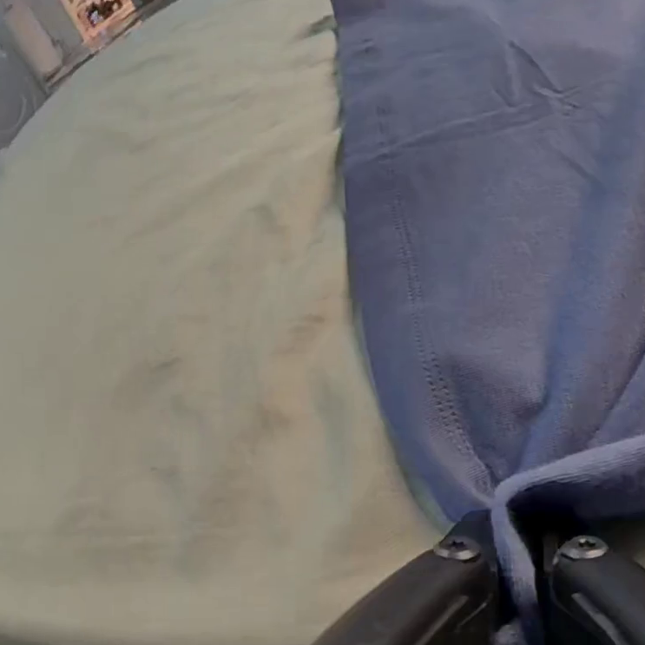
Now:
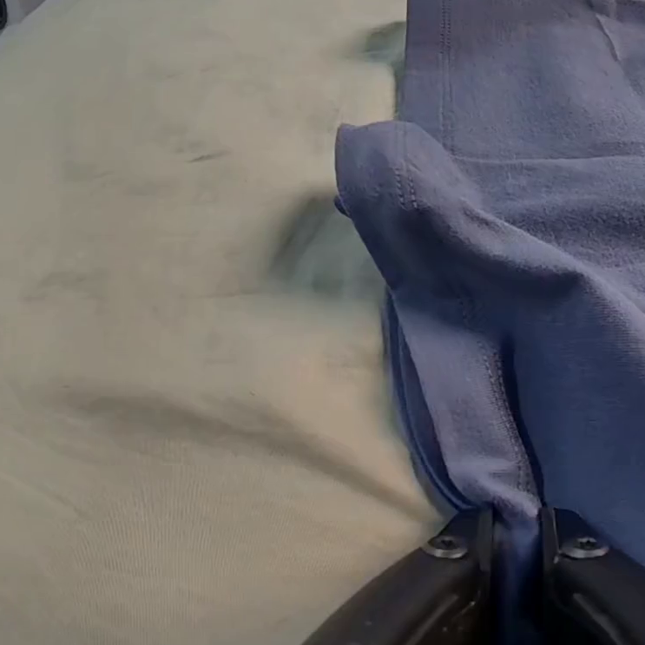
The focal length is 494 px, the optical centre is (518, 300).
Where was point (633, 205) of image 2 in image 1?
[458, 25]
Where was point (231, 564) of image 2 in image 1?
[288, 189]
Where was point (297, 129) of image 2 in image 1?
[286, 69]
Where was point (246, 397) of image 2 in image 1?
[289, 142]
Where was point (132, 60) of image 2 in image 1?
[153, 96]
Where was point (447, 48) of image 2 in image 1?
[358, 8]
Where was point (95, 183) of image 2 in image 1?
[164, 139]
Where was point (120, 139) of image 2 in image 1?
[171, 120]
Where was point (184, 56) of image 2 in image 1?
[194, 78]
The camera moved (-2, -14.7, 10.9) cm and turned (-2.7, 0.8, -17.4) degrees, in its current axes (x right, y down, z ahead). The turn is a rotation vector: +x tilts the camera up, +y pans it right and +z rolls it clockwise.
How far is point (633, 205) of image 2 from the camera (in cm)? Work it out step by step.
In image 1: (458, 25)
Lens distortion: too large to triangulate
Depth by eye ≈ 14.0 cm
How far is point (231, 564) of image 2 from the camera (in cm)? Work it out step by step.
In image 1: (288, 189)
Lens distortion: too large to triangulate
Depth by eye ≈ 8.9 cm
